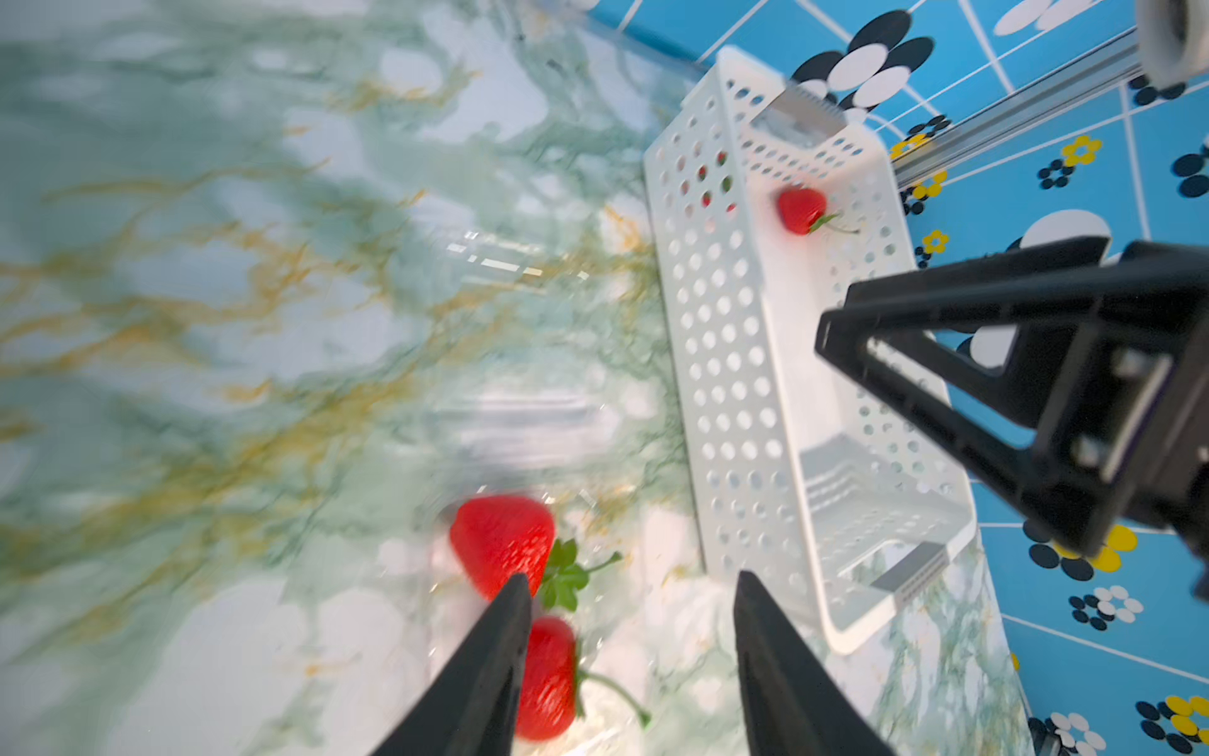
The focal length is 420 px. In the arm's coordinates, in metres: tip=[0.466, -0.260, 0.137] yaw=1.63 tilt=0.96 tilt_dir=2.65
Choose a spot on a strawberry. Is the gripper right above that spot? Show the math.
Strawberry: at (501, 533)
Going straight down, the gripper lands at: (477, 552)
Offset right in the picture ≈ 0.007 m
Offset up in the picture ≈ 0.007 m
Picture right, in the arm's axes = (cos(yaw), sin(yaw)) = (cos(1.63), sin(1.63)) = (-0.059, 0.998)
Picture up, in the arm's axes = (-sin(yaw), cos(yaw)) = (-0.998, -0.059)
Move = offset right × picture right + offset up × picture up = 0.007 × (-0.059, 0.998) + 0.007 × (-0.998, -0.059) = (-0.007, 0.007) m
New position = tip + move = (0.466, -0.260) + (-0.007, 0.007) = (0.459, -0.253) m
Distance to move = √((-0.007)² + 0.007²) = 0.010 m
Lined up (within 0.02 m)? 0.010 < 0.02, so yes
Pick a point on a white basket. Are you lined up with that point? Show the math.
White basket: at (787, 434)
Going straight down, the gripper lands at: (477, 552)
Offset right in the picture ≈ 0.119 m
Offset up in the picture ≈ 0.046 m
Picture right, in the arm's axes = (cos(yaw), sin(yaw)) = (cos(1.63), sin(1.63)) = (-0.059, 0.998)
Picture up, in the arm's axes = (-sin(yaw), cos(yaw)) = (-0.998, -0.059)
Move = offset right × picture right + offset up × picture up = 0.119 × (-0.059, 0.998) + 0.046 × (-0.998, -0.059) = (-0.053, 0.116) m
New position = tip + move = (0.466, -0.260) + (-0.053, 0.116) = (0.413, -0.144) m
Distance to move = √((-0.053)² + 0.116²) = 0.128 m
Lined up (within 0.02 m)? 0.128 ≥ 0.02, so no
